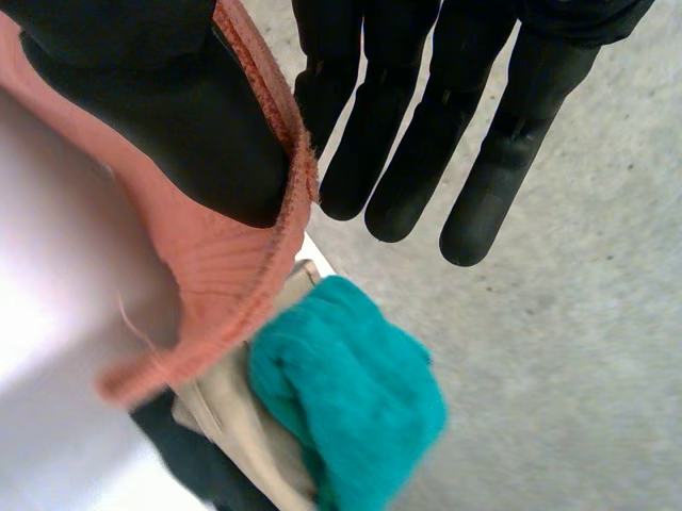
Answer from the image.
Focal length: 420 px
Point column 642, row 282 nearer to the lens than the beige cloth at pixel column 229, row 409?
No.
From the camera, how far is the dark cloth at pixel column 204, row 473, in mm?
Its depth is about 326 millimetres.
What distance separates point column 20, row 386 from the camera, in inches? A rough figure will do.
Approximately 11 inches.
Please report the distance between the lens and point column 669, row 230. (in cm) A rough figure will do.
It's roughly 58 centimetres from the lens.
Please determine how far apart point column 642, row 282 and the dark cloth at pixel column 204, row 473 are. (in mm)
It's about 640 millimetres.
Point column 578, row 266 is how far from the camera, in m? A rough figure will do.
I'd estimate 0.63 metres.
